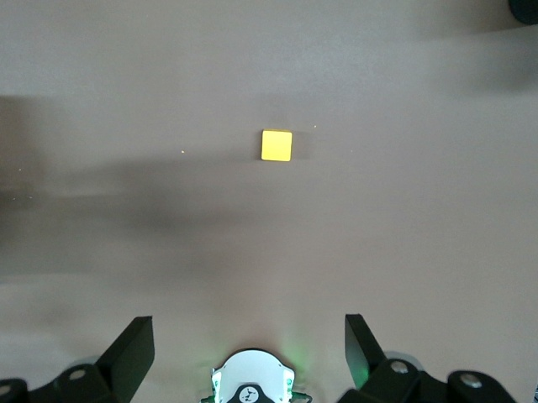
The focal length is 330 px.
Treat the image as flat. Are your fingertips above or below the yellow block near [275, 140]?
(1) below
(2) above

(1) below

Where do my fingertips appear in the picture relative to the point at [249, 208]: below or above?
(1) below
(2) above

(1) below

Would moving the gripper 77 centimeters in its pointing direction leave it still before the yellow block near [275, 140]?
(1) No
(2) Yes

(1) No

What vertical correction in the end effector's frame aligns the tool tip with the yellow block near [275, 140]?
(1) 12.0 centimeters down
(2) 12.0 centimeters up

(2) 12.0 centimeters up

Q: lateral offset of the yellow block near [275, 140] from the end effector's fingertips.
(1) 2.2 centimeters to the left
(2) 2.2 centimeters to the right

(2) 2.2 centimeters to the right

